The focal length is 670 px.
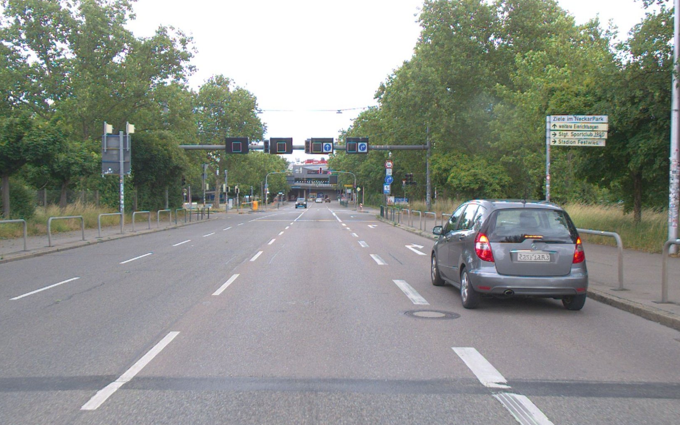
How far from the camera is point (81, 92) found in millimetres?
34583

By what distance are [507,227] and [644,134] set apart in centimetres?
1312

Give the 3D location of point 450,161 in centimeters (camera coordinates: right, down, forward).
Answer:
(744, -325, 4517)

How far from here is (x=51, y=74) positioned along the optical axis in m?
41.0

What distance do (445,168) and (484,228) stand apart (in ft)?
120

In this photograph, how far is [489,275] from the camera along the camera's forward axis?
899cm

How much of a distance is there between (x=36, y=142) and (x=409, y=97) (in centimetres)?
2647

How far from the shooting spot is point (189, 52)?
41.3 meters

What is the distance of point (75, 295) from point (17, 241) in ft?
44.8

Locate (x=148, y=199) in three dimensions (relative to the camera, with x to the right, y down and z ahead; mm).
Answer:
(-14157, -910, 49219)

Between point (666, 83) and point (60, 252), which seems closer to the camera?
point (666, 83)

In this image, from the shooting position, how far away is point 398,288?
1173cm

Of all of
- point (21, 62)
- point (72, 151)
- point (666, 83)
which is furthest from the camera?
point (21, 62)

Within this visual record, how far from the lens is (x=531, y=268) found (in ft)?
29.4

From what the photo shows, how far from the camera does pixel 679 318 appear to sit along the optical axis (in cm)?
867

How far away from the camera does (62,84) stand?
128ft

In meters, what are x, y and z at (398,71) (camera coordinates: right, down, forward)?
(4.43, -10.13, 50.50)

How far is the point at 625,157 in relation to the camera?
850 inches

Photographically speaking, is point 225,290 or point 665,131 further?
point 665,131

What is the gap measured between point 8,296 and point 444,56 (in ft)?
133

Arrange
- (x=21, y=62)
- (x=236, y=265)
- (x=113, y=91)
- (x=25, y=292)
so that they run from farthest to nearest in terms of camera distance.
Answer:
(x=21, y=62) → (x=113, y=91) → (x=236, y=265) → (x=25, y=292)

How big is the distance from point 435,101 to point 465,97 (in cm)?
618
